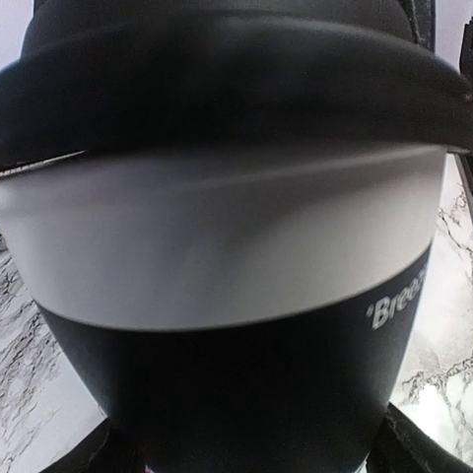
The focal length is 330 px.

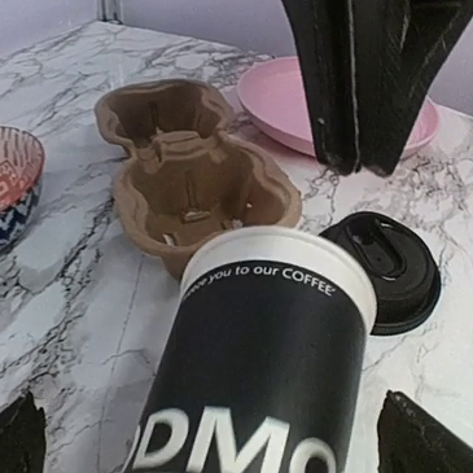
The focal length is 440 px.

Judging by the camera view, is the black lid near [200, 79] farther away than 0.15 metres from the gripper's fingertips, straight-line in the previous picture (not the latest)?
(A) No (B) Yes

(A) No

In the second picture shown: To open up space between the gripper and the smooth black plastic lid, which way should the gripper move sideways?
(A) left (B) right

(A) left

